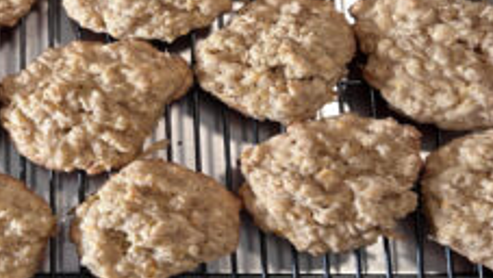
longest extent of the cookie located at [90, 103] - 6.9 cm
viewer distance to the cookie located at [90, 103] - 53.2 cm
